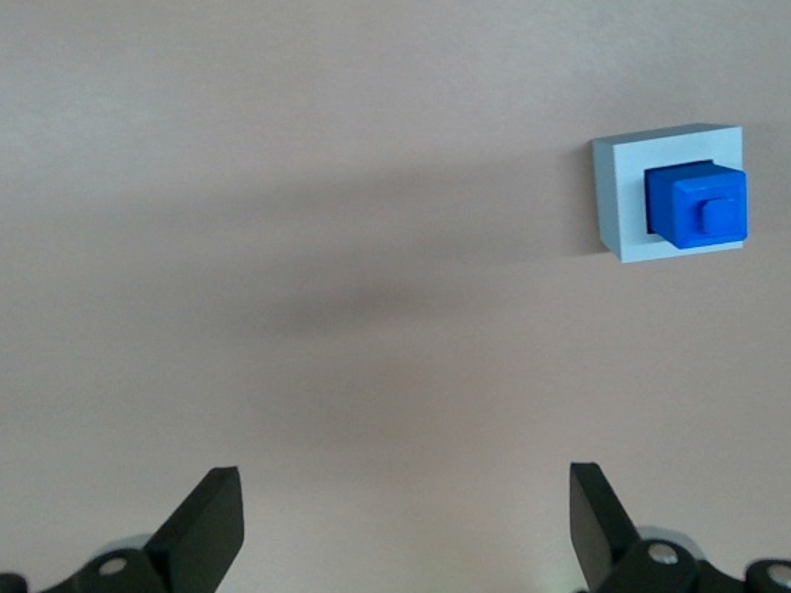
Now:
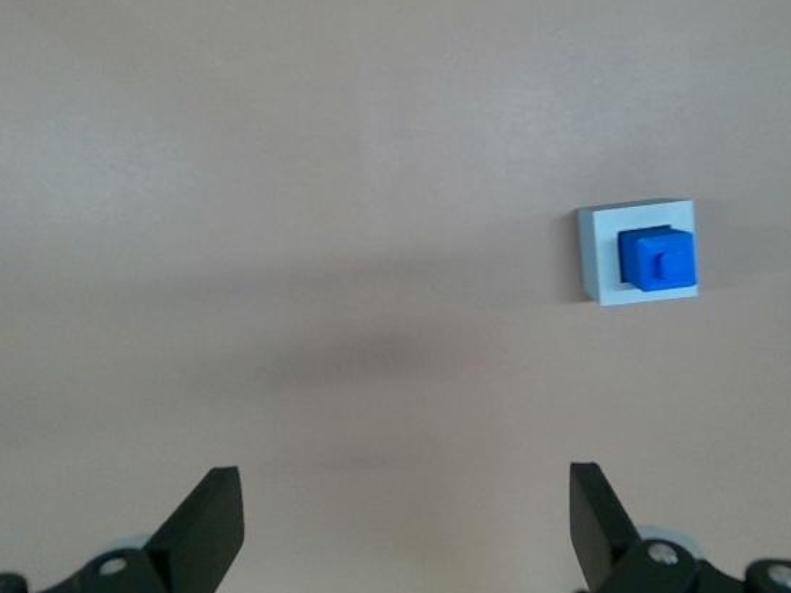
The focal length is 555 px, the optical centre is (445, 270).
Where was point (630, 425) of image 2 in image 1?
[654, 393]
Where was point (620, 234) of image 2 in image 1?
[648, 173]
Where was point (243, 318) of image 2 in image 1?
[199, 284]
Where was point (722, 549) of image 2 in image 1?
[754, 522]
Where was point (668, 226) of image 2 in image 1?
[709, 161]
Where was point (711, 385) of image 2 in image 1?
[750, 346]
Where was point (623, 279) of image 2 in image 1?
[651, 229]
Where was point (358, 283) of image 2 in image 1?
[329, 240]
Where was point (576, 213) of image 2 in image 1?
[591, 145]
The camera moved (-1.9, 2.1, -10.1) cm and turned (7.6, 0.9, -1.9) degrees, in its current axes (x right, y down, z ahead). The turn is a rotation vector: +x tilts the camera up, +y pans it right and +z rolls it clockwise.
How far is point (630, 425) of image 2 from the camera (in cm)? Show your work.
Match in image 1: (654, 393)
Lens distortion: small
Corrected for the turn = (654, 393) rotated by (-7.6, -0.9, 1.9) degrees = (647, 479)
Parallax in y = 479 − 425 = 54 px
Pixels from centre = 479 − 270 = 209 px
Depth = (focal length × move down − pixels from centre × move ahead) ÷ parallax = (555 × 2.1 − 209 × (-10.1)) ÷ 54 = (1165.5 − (-2110.9)) ÷ 54 = 3276.4 ÷ 54 = 60.7 cm
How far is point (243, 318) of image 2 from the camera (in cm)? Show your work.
Match in image 1: (199, 284)
Lens distortion: small
Corrected for the turn = (199, 284) rotated by (-7.6, -0.9, 1.9) degrees = (184, 350)
Parallax in x = 184 − 243 = -59 px
Pixels from centre = 184 − 445 = -261 px
Depth = (focal length × move right − pixels from centre × move ahead) ÷ parallax = (555 × (-1.9) − (-261) × (-10.1)) ÷ (-59) = (-1054.5 − 2636.1) ÷ (-59) = -3690.6 ÷ (-59) = 62.6 cm
